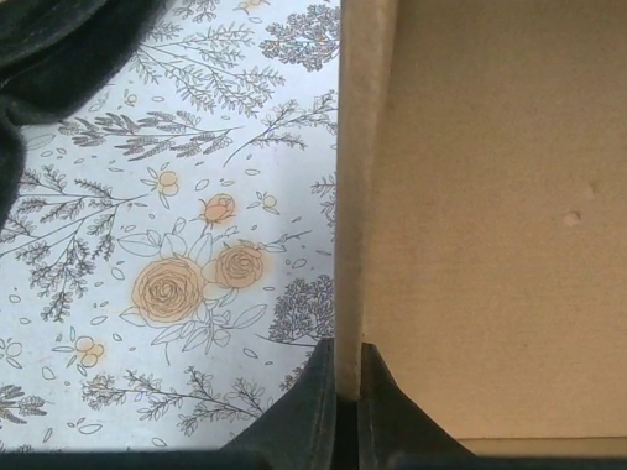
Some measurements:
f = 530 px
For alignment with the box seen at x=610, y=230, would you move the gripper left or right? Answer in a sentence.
That's right.
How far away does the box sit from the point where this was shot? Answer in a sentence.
I'd say 17.9 cm.
